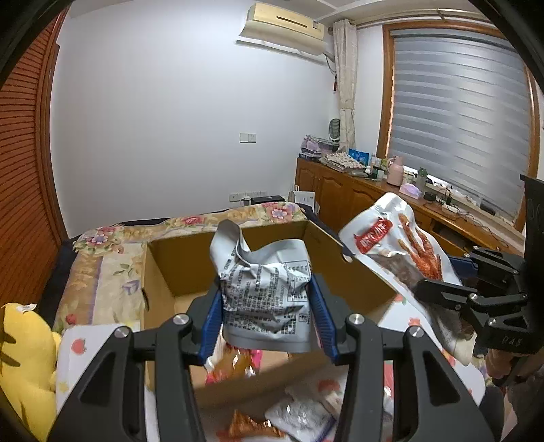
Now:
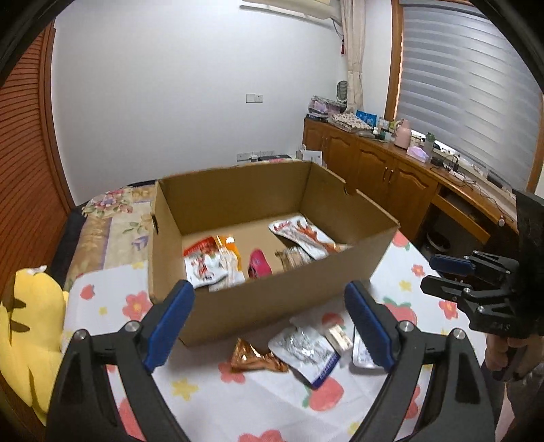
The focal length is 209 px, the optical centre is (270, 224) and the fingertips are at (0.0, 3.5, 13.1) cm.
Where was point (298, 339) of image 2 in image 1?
[294, 408]
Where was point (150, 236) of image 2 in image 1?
[140, 301]
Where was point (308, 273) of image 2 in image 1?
[304, 357]
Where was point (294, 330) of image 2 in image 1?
[290, 400]
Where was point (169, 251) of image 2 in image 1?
[161, 316]
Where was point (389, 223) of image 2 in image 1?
[388, 293]
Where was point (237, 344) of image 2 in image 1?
[234, 416]
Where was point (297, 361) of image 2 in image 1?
[294, 429]
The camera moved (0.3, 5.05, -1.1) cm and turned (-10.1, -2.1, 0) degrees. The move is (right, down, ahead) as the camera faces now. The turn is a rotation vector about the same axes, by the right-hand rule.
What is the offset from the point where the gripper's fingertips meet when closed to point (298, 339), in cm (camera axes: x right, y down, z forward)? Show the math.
Match in image 1: (294, 408)
Lens distortion: too large to triangulate
Depth ≈ 22.4 cm
Right of the camera ≈ 3.4 cm
Down from the camera ≈ 13.8 cm
Offset = (right, down, depth) − fingertips = (3.4, 13.8, 22.4) − (0.0, 3.5, 13.1) = (3.4, 10.3, 9.3) cm
Would the fingertips close on that exact spot? no
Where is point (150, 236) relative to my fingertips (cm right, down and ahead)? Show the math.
Match in image 1: (140, 301)
Lens distortion: too large to triangulate
Depth ≈ 20.0 cm
Right of the camera ≈ -13.1 cm
Down from the camera ≈ 1.3 cm
Offset = (right, down, depth) − fingertips = (-13.1, 1.3, 20.0) − (0.0, 3.5, 13.1) = (-13.1, -2.2, 6.9) cm
Would the fingertips close on that exact spot? no
